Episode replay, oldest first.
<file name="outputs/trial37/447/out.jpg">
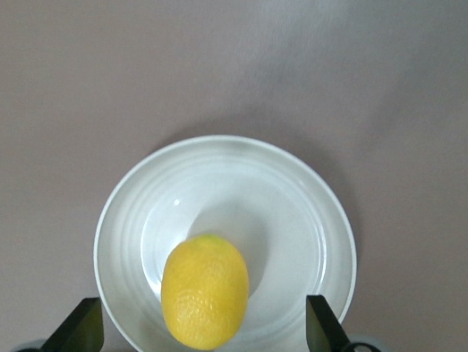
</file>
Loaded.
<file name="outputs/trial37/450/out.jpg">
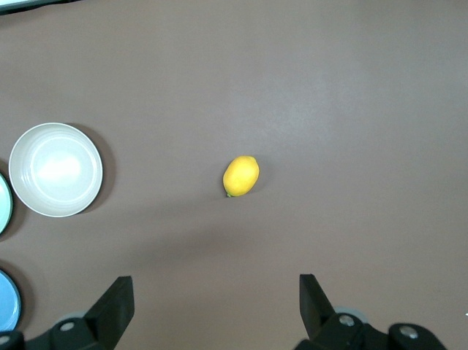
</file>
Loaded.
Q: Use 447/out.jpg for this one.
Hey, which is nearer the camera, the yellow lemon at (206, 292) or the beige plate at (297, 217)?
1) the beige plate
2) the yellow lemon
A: 2
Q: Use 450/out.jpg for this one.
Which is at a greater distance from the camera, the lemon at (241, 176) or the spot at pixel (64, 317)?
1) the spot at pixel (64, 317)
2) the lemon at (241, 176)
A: 1
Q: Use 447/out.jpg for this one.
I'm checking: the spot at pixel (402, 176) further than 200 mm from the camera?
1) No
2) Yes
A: 2
